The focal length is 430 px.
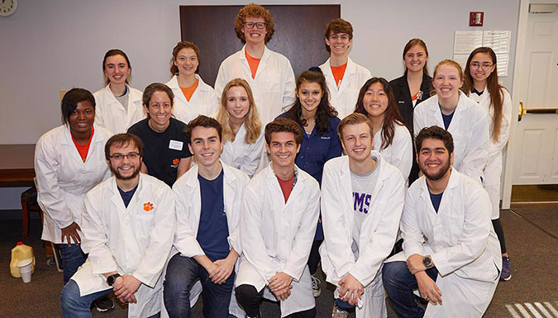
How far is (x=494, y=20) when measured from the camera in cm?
463

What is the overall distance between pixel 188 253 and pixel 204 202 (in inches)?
12.3

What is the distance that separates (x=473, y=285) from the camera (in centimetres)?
238

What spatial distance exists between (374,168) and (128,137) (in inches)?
57.3

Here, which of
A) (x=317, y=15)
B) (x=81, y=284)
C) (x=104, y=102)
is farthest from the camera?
(x=317, y=15)

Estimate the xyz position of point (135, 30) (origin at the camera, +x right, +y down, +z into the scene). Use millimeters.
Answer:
(-1493, -1346, 4477)

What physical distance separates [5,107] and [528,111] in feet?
19.3

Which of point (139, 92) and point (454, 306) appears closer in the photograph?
point (454, 306)

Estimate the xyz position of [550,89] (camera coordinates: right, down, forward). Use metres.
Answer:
(3.18, -0.81, 5.03)

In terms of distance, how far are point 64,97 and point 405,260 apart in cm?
235

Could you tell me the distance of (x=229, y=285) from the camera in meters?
2.61

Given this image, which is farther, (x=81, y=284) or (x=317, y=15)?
(x=317, y=15)

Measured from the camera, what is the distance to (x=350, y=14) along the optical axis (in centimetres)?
455

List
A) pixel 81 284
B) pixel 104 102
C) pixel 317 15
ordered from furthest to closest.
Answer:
pixel 317 15 → pixel 104 102 → pixel 81 284

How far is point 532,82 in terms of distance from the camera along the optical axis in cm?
499

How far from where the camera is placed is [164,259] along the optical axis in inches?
97.1

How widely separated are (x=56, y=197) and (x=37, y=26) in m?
2.53

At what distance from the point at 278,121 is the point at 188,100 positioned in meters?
1.13

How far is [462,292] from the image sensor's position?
237cm

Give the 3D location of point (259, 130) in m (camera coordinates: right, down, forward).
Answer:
(-0.14, -0.20, 3.09)

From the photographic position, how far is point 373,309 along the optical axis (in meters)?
2.55

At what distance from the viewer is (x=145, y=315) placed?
8.14 ft

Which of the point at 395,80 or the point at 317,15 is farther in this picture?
the point at 317,15
